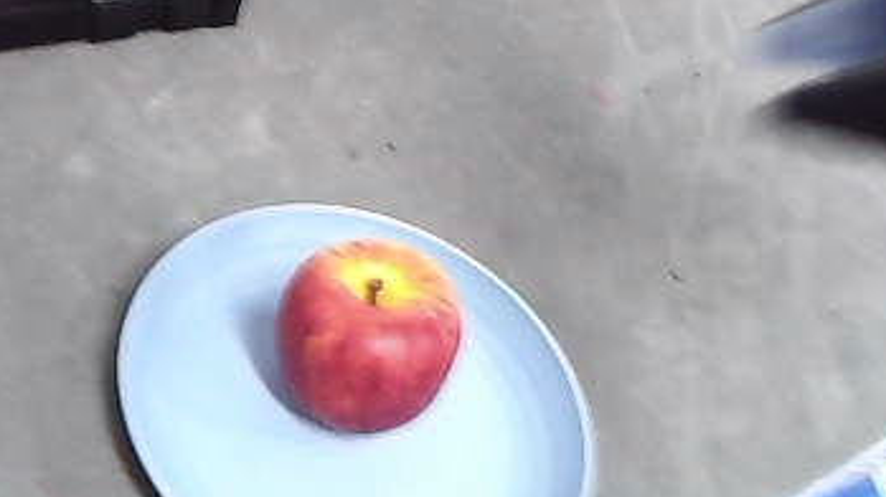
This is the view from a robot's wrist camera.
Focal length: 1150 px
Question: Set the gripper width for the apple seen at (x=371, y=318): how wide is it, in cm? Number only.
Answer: 7.3

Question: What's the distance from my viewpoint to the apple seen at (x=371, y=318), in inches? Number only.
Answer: 17.3

